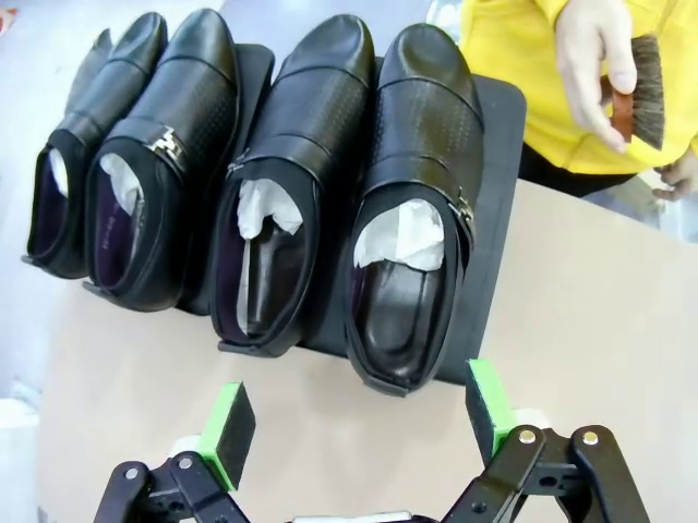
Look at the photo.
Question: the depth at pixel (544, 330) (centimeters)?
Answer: 35.9 centimeters

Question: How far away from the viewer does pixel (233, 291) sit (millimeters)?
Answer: 272 millimeters

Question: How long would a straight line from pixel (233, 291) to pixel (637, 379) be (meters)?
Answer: 0.409 meters

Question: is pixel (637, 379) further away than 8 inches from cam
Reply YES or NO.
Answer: YES

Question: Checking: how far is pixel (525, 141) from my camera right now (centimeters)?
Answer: 51.6 centimeters

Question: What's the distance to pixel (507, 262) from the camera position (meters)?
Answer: 0.377 meters

